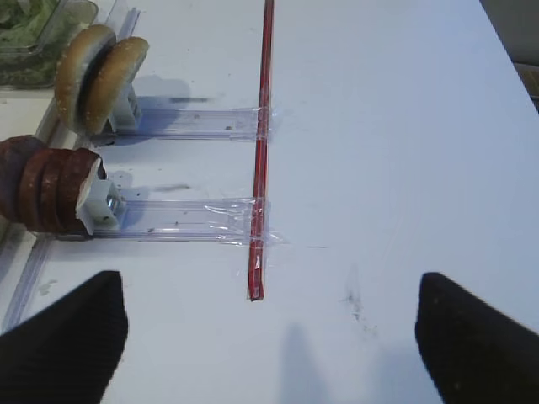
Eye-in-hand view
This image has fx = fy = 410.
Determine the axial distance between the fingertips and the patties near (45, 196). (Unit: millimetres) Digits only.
164
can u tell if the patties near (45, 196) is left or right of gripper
left
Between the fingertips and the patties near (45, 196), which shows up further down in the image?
the fingertips
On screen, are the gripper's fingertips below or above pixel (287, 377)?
above
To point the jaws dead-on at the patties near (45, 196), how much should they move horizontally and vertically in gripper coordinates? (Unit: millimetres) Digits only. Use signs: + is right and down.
(-153, 35)
